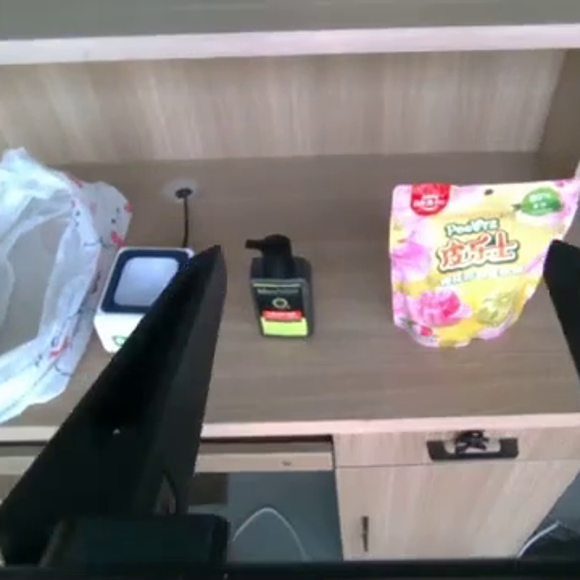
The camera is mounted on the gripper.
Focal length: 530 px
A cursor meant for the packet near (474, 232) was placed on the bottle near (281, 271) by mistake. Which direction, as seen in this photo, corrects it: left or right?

right

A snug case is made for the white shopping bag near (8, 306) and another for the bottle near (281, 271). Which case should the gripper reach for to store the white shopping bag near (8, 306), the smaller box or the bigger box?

the bigger box

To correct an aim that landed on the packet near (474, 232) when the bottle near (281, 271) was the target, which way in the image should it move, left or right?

left

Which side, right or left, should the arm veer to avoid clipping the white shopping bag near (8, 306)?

right

